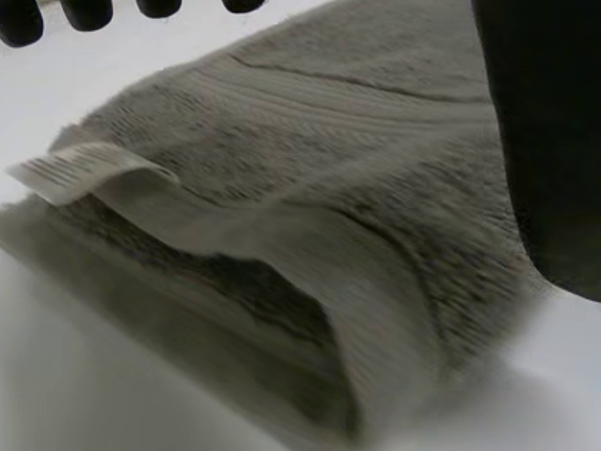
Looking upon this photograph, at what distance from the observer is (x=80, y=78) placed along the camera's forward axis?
13.88 inches

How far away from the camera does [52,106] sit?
31.8cm

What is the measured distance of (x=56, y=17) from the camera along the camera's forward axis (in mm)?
529

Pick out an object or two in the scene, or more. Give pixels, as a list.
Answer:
- small white label [77,171]

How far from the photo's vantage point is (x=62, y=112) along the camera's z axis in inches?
12.05

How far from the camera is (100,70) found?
0.357m
